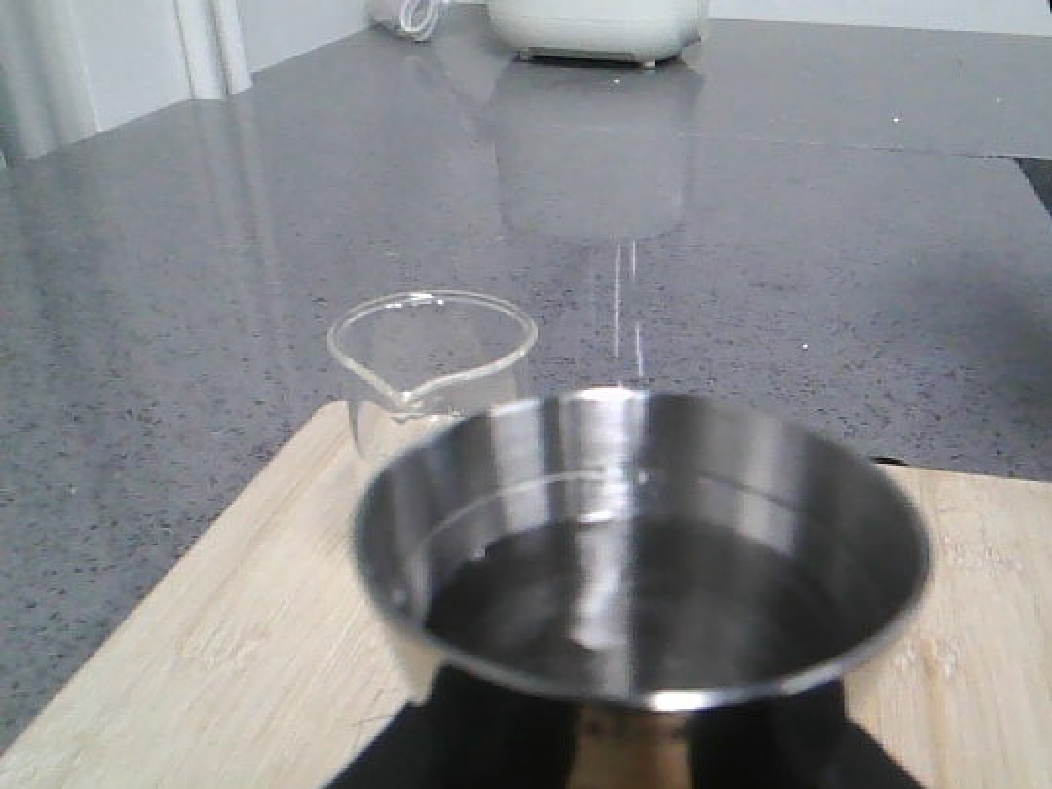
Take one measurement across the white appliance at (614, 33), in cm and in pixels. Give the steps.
Actual size ≈ 19.8 cm
Opposite edges: (497, 33), (702, 33)
Size in pixels = 702 - 497 = 205 px
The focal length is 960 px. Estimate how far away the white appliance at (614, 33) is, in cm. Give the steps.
Distance from the camera = focal length × actual size / size in pixels = 960 × 19.8 / 205 = 92.7 cm
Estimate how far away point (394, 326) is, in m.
0.25
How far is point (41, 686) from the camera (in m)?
0.24
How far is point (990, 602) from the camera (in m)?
0.25
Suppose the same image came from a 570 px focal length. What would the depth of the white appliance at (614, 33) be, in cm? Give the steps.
Distance from the camera = focal length × actual size / size in pixels = 570 × 19.8 / 205 = 55.1 cm
